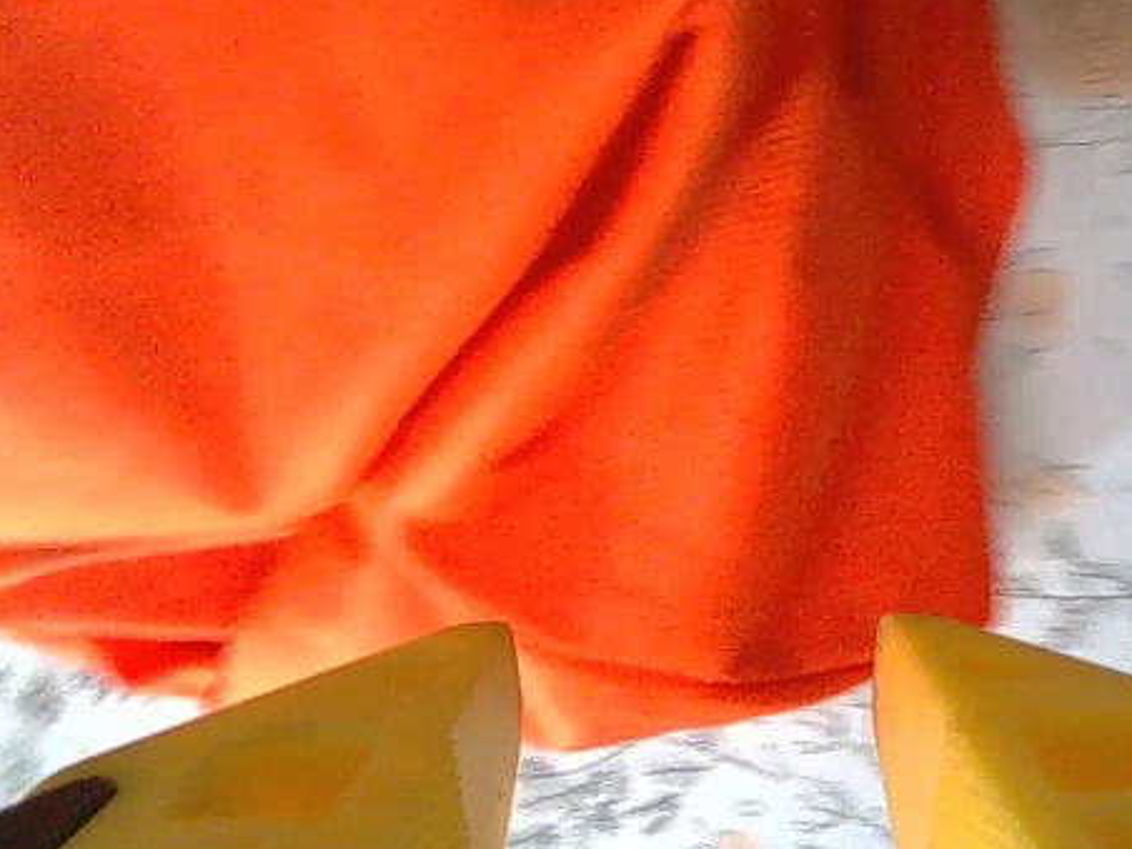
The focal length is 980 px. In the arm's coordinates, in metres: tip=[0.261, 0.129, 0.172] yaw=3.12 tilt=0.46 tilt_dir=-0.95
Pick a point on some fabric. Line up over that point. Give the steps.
Fabric: pixel (454, 159)
Spot straight below the gripper: (836, 445)
Gap right in the picture ≈ -0.053 m
Gap up in the picture ≈ 0.053 m
Picture right, in the arm's axes = (cos(yaw), sin(yaw)) = (cos(3.12), sin(3.12)) = (-1.000, 0.022)
Picture up, in the arm's axes = (-sin(yaw), cos(yaw)) = (-0.022, -1.000)
Move = gap right × picture right + gap up × picture up = -0.053 × (-1.000, 0.022) + 0.053 × (-0.022, -1.000) = (0.052, -0.054) m
Target = tip + move = (0.261, 0.129) + (0.052, -0.054) = (0.313, 0.075) m
Distance to move = √(0.052² + (-0.054)²) = 0.075 m
Already lined up (within 0.02 m)? 0.075 ≥ 0.02, so no
